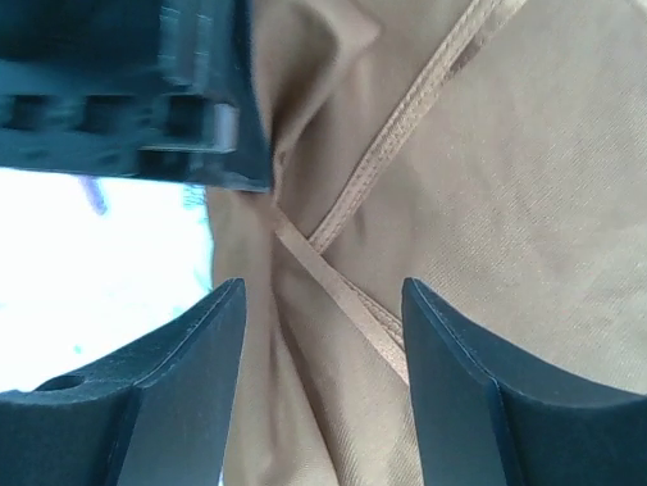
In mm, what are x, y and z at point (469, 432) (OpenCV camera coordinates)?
(23, 29, 79)

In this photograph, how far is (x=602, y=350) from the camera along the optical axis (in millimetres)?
223

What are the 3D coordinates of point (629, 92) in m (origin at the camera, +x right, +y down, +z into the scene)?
(0.122, -0.060, 0.196)

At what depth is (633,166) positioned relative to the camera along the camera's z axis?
7.99 inches

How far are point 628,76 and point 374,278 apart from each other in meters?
0.13

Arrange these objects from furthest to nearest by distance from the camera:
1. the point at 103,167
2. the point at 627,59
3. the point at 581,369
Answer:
the point at 581,369
the point at 627,59
the point at 103,167

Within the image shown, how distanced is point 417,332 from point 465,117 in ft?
0.36

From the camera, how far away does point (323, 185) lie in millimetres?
207

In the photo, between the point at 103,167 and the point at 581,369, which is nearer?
the point at 103,167

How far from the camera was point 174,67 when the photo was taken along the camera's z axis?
3.47 inches

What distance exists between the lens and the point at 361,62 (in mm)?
195

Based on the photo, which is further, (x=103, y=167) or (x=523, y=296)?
(x=523, y=296)

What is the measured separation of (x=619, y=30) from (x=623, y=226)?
7.9 centimetres

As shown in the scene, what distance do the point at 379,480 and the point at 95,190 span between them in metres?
0.18

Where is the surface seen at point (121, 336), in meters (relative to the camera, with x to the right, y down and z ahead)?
(-0.090, 0.041, 0.225)

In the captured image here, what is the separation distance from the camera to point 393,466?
0.782 ft

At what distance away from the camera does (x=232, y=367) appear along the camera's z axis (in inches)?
5.08

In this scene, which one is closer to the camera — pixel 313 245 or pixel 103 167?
pixel 103 167

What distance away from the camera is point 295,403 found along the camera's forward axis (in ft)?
0.74

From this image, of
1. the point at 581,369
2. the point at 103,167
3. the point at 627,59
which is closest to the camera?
the point at 103,167

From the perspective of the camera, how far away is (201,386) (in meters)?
0.10

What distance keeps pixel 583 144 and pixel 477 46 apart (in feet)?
0.19

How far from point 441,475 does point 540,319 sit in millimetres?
141
